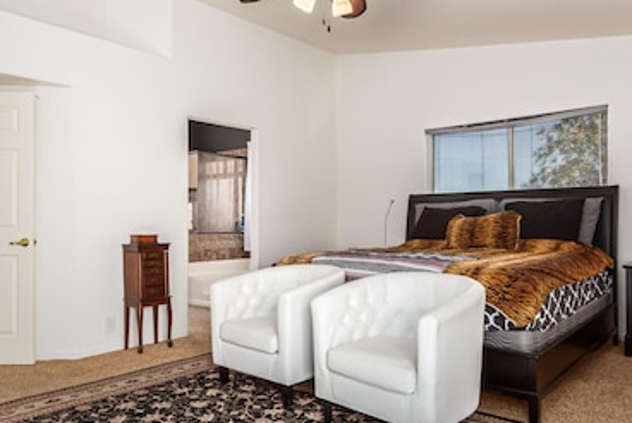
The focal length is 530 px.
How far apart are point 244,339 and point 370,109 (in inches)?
147

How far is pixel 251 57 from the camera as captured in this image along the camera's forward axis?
532 cm

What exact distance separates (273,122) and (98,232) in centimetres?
216

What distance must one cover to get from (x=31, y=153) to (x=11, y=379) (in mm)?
1603

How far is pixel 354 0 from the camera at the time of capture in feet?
10.6

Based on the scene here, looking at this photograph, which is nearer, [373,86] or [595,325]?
[595,325]

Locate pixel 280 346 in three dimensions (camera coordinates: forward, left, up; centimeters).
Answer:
(292, 20, -75)

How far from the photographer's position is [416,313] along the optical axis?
2.83 meters

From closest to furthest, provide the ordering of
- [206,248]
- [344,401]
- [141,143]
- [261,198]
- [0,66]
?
[344,401]
[0,66]
[141,143]
[261,198]
[206,248]

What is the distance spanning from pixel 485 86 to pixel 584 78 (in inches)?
35.3

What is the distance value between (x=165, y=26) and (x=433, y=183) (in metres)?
3.10

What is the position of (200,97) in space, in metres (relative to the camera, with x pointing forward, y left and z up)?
(4.87, 1.06, 1.04)

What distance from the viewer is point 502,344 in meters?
2.75

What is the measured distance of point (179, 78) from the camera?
4.71m

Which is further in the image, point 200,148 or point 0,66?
point 200,148

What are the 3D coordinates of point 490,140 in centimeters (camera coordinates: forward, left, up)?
(541, -176, 72)

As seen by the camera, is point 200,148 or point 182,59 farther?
point 200,148

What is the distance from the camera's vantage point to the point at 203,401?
3028 mm

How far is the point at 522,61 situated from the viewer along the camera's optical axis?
5094mm

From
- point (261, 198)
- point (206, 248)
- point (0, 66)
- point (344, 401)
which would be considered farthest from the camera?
point (206, 248)

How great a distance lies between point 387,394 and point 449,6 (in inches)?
126

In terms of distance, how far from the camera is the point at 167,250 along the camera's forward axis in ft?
14.5

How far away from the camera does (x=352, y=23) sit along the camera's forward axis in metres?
4.91
